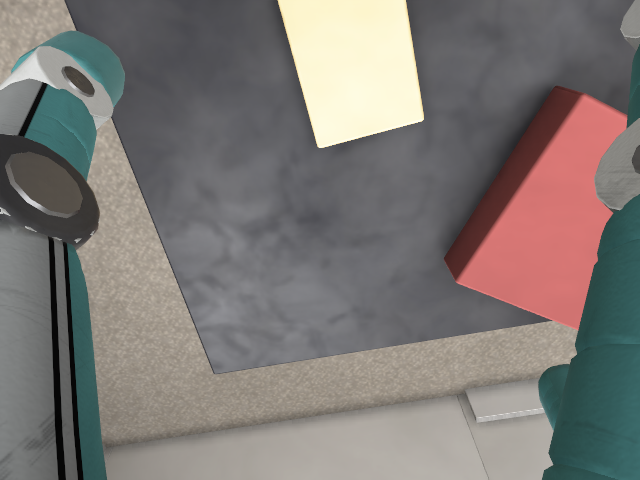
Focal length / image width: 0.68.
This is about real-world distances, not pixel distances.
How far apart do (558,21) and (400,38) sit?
0.278ft

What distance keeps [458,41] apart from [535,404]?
101.4 centimetres

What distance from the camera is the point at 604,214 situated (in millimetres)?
246

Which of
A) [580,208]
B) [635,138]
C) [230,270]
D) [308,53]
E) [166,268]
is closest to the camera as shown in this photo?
[635,138]

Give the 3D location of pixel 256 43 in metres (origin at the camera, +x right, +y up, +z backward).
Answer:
(-0.033, 0.103, -0.231)

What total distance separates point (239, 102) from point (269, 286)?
0.121 meters

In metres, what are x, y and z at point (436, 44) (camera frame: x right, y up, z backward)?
(0.061, 0.103, -0.233)

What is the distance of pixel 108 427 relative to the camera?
1135 mm

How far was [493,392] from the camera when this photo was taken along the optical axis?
3.509 feet

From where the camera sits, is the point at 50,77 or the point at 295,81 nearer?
the point at 50,77

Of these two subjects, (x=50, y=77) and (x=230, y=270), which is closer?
(x=50, y=77)

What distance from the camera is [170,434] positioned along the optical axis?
1.151 m

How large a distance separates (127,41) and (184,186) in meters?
0.082

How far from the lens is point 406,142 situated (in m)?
0.256

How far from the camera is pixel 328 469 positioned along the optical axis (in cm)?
98.9

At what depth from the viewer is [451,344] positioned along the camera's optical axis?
1031mm

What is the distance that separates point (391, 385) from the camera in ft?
3.565

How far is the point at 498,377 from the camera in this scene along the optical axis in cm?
108.1

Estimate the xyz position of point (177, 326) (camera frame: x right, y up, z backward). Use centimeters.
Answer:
(-32.0, -19.4, -99.4)

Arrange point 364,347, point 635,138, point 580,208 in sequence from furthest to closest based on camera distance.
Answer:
1. point 364,347
2. point 580,208
3. point 635,138

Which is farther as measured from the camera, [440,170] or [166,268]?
[166,268]

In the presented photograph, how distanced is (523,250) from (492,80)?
9.7cm

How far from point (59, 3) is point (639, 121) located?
86.7 centimetres
